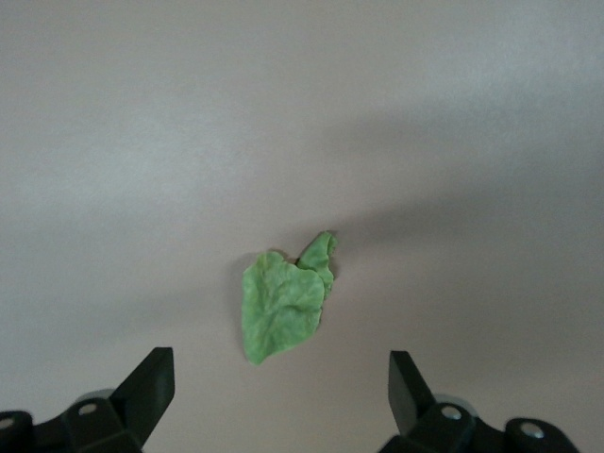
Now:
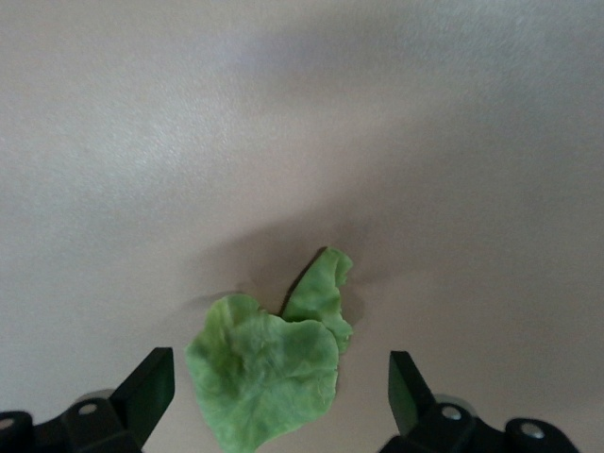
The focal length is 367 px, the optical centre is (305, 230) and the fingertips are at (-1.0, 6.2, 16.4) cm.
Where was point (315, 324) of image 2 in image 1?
[313, 273]
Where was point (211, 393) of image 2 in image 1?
[251, 303]
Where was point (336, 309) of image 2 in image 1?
[325, 266]
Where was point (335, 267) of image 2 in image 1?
[327, 242]
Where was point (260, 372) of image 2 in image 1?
[279, 297]
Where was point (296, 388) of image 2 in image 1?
[296, 315]
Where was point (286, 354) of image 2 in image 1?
[295, 288]
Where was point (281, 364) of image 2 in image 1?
[291, 294]
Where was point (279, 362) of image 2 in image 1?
[290, 293]
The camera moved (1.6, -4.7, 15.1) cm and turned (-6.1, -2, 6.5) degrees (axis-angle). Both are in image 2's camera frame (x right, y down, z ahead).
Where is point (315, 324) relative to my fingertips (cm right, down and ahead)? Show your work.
Same point in image 1: (313, 273)
Lens distortion: small
Without the rotation = (313, 273) rotated by (6.1, 2, -6.5) degrees = (328, 232)
Parallax in y = 232 - 324 = -92 px
Pixels from centre = 232 - 230 = 2 px
Depth = (focal length * move down - pixels from centre * move ahead) / parallax = (367 * (-4.7) - 2 * 15.1) / (-92) = (-1724.9 - 30.2) / (-92) = -1755.1 / (-92) = 19.1 cm
Right of the camera = (x - centre x) * depth / focal length = (315 - 305) * 19.1 / 367 = 0.5 cm
Down from the camera = (y - centre y) * depth / focal length = (324 - 230) * 19.1 / 367 = 4.9 cm
Offset = (right, down, depth) - fingertips = (0.5, 4.9, 19.1) - (-1.0, 6.2, 16.4) = (1.5, -1.3, 2.7) cm
Between the fingers? no
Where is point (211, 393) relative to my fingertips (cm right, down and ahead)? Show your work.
Same point in image 1: (251, 303)
Lens distortion: small
Without the rotation = (251, 303) rotated by (6.1, 2, -6.5) degrees = (271, 268)
Parallax in y = 268 - 393 = -125 px
Pixels from centre = 268 - 230 = 38 px
Depth = (focal length * move down - pixels from centre * move ahead) / parallax = (367 * (-4.7) - 38 * 15.1) / (-125) = (-1724.9 - 573.8) / (-125) = -2298.7 / (-125) = 18.4 cm
Right of the camera = (x - centre x) * depth / focal length = (211 - 305) * 18.4 / 367 = -4.7 cm
Down from the camera = (y - centre y) * depth / focal length = (393 - 230) * 18.4 / 367 = 8.2 cm
Offset = (right, down, depth) - fingertips = (-4.7, 8.2, 18.4) - (-1.0, 6.2, 16.4) = (-3.7, 2.0, 2.0) cm
Between the fingers? no
